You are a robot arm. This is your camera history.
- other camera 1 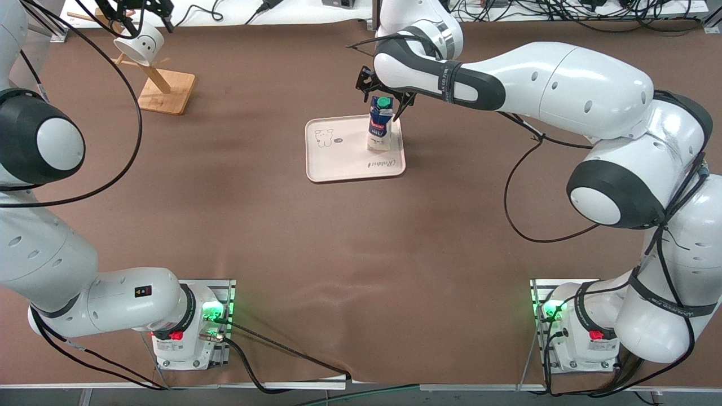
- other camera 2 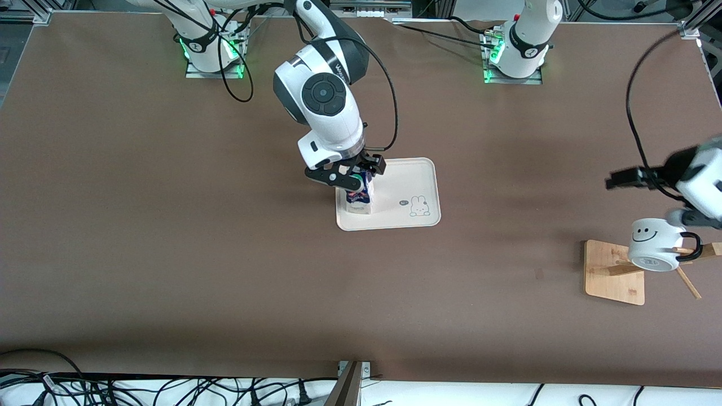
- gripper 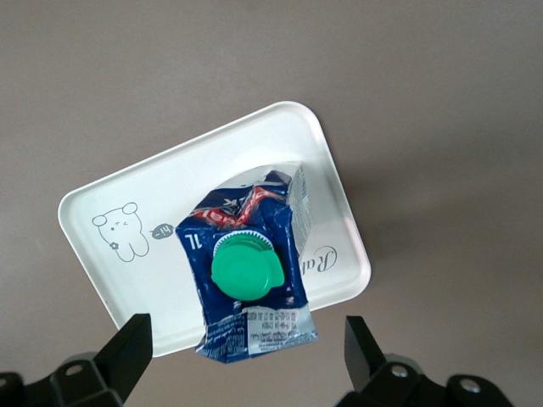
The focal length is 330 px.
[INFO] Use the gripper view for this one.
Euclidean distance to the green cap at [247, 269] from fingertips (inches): 1.2
